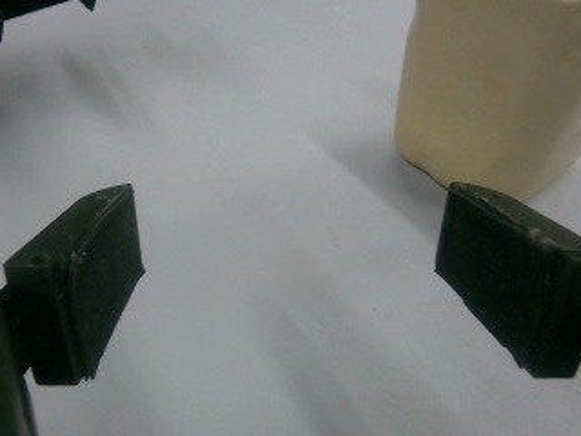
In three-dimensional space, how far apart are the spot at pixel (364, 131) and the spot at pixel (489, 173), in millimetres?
about 89 mm

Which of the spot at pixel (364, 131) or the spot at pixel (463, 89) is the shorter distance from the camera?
the spot at pixel (463, 89)

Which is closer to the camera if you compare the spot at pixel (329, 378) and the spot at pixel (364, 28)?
the spot at pixel (329, 378)

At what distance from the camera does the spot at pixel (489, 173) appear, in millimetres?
about 198 mm

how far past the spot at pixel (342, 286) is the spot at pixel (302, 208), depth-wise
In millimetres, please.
about 36 mm

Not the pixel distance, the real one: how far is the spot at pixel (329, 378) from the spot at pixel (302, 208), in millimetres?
about 95 mm

